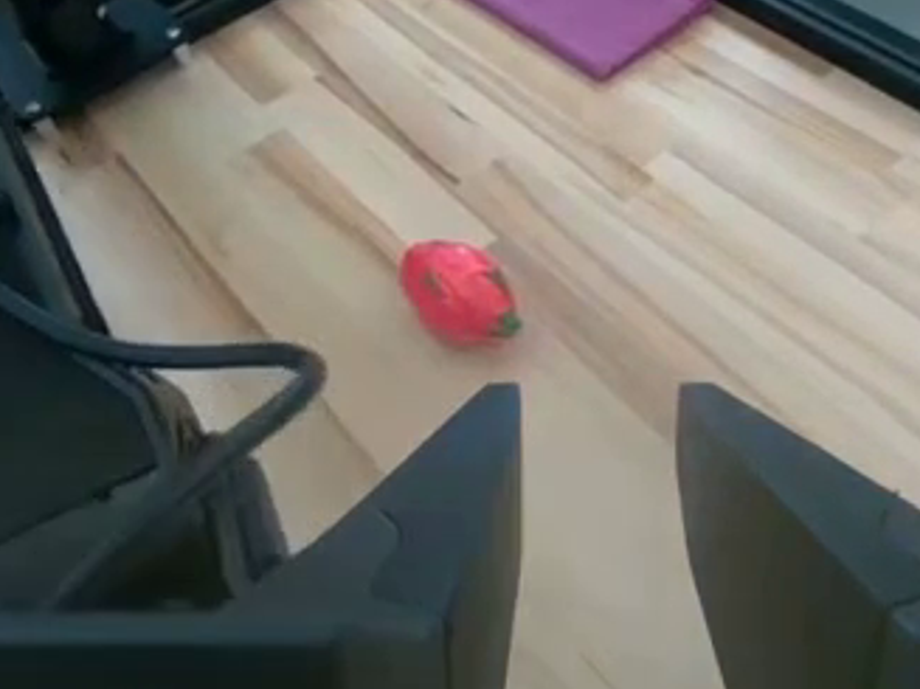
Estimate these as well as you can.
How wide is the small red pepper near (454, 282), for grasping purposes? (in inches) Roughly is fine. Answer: 2 inches
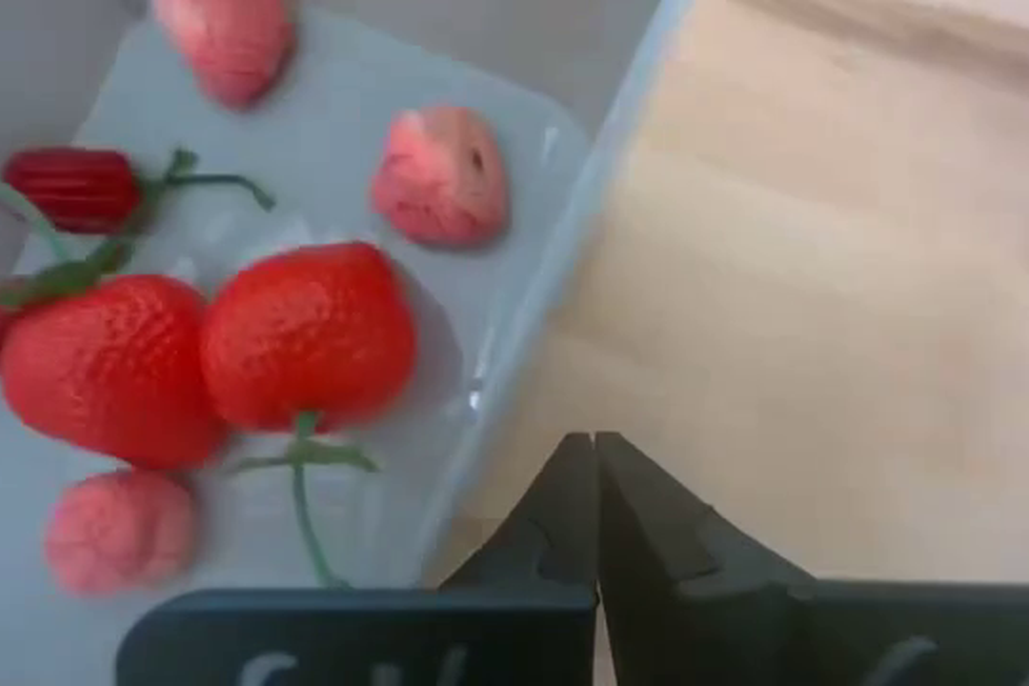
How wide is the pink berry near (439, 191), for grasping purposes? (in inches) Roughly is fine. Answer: 1 inch
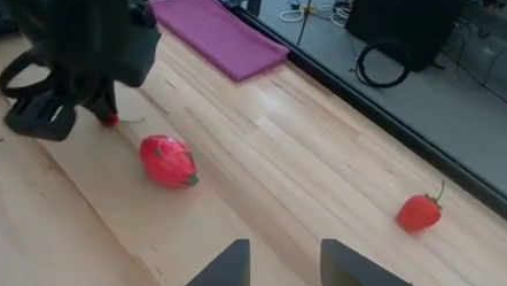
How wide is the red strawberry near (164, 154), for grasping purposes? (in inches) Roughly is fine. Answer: 2 inches
